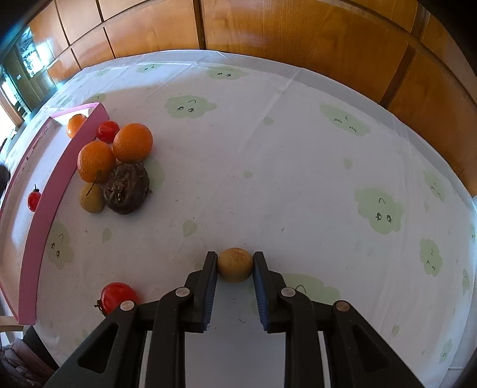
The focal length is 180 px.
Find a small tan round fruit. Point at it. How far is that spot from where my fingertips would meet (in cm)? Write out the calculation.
Where the fingertips would meet: pixel (236, 258), depth ≈ 12.9 cm
Small tan round fruit: pixel (235, 265), depth ≈ 10.7 cm
Forward = object depth - fingertip depth = 10.7 - 12.9 = -2.2 cm
Right of the fingertips ≈ -0.1 cm
Down from the fingertips ≈ -0.2 cm
Distance = sqrt(forward^2 + right^2 + down^2) = sqrt((-2.2)^2 + (-0.1)^2 + (-0.2)^2) = 2.2 cm
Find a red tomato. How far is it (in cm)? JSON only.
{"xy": [108, 131], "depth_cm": 15.5}
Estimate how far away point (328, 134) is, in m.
0.167
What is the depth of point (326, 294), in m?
0.111
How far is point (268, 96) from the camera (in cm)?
19.0
